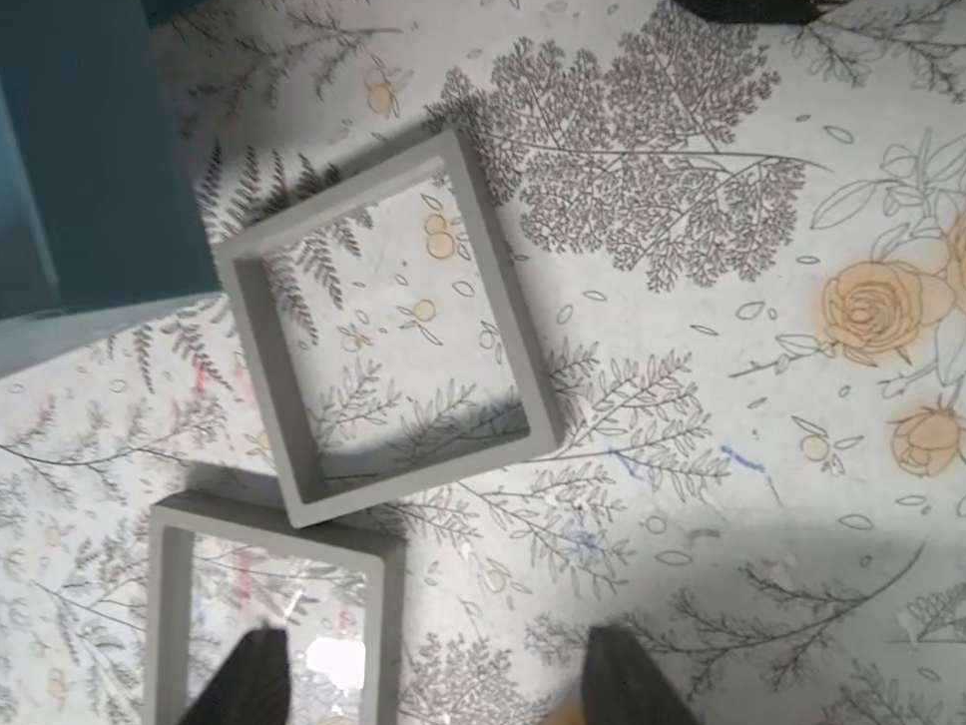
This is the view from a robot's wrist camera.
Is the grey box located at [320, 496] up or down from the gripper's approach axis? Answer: down
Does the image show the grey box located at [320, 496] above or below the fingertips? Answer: above
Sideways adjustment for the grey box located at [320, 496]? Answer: 4.5 cm left
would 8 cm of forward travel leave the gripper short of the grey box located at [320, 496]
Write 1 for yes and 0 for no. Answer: 1
